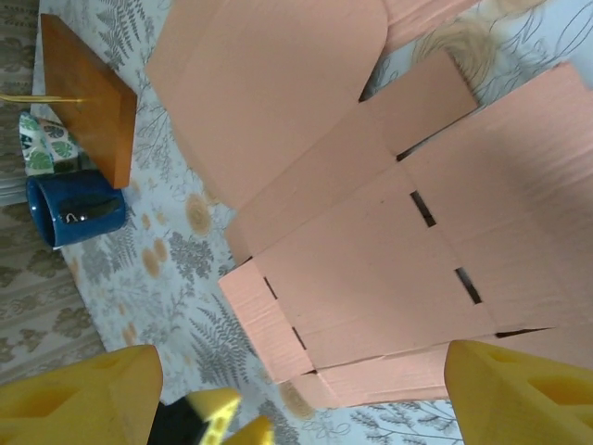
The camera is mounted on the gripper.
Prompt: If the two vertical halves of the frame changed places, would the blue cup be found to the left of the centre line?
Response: no

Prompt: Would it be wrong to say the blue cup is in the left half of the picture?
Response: no

